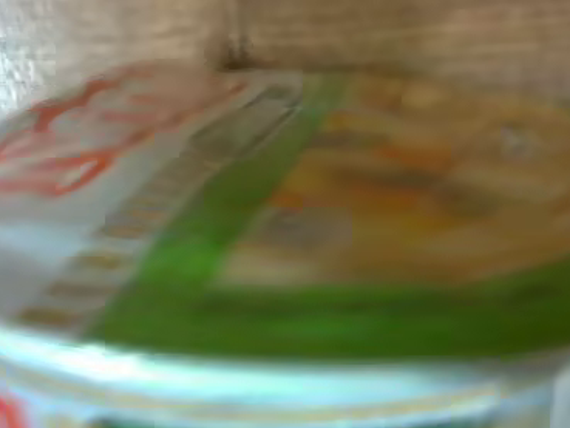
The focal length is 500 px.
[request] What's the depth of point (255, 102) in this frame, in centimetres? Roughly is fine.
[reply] 11cm.
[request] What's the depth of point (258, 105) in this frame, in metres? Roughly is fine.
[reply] 0.11m.
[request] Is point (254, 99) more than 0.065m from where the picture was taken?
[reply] Yes.
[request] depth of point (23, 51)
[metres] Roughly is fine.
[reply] 0.11m.
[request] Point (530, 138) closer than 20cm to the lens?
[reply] Yes.
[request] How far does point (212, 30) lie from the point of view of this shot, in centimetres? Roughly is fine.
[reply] 11cm.
